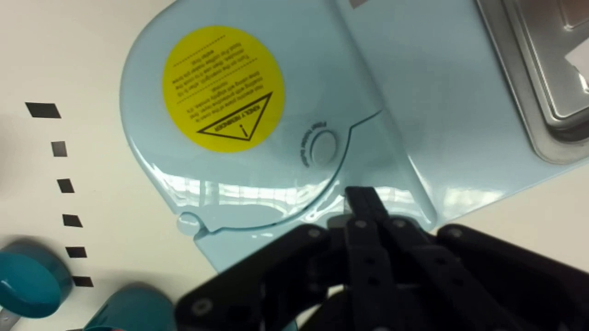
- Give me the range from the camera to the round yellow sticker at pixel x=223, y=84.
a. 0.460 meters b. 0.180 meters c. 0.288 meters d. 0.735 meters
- b
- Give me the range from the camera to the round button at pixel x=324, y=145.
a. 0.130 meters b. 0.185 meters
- b
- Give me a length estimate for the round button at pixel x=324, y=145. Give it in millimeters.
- 20 millimeters
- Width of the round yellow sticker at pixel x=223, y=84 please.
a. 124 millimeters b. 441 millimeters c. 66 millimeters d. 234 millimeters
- c
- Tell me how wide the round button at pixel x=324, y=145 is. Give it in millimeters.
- 14 millimeters
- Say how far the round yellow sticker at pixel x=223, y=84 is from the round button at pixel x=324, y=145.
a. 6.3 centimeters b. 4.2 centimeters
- a
